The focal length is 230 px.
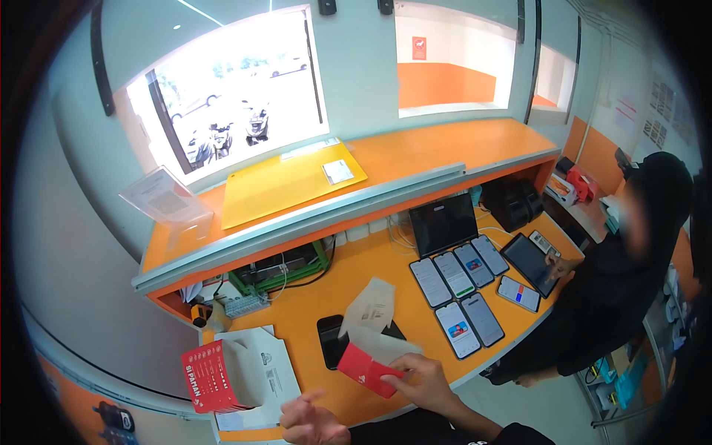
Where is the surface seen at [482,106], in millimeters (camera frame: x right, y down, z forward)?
(515, -511, 772)

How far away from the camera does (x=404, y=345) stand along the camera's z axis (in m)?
0.478

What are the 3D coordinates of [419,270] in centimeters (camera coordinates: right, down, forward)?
(17.8, 13.7, 68.1)

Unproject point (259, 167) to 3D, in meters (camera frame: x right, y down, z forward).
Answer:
(-0.278, -0.161, 0.562)

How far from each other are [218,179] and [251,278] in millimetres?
312

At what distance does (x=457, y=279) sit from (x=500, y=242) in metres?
0.250

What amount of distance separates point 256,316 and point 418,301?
48.9cm

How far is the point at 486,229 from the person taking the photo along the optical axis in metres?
0.752

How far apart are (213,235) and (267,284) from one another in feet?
0.833

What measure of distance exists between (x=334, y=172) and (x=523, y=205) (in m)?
0.734

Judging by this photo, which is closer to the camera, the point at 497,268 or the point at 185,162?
the point at 497,268

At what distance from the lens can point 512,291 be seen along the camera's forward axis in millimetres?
584

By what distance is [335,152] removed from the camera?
582 mm

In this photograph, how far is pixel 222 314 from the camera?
1.853 ft

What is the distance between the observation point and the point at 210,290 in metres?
0.542

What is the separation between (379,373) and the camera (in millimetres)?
304

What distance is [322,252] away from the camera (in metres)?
0.645

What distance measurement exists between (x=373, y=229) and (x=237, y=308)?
533 millimetres

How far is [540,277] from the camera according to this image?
1.930 ft
